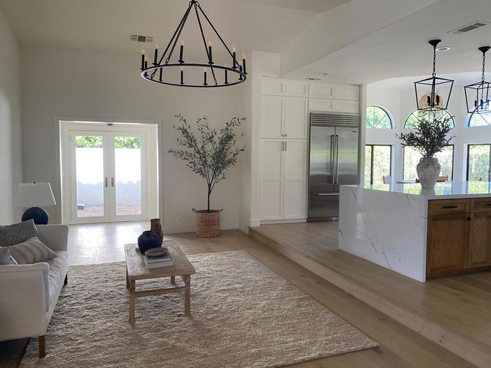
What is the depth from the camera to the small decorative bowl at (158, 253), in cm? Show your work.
Edge pixels: (144, 254), (168, 251)
Actual span across the view: about 21.8 cm
Span in pixels = sqrt((168 - 144)^2 + (254 - 251)^2) = 24 px
Focal length: about 370 px
Depth = focal length * actual span / span in pixels = 370 * 21.8 / 24 = 336.1 cm
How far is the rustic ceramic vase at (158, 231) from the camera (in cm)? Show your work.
Edge pixels: (154, 218), (160, 245)
Actual span across the view: about 28.0 cm
Span in pixels = sqrt((160 - 154)^2 + (245 - 218)^2) = 28 px
Depth = focal length * actual span / span in pixels = 370 * 28.0 / 28 = 370.0 cm
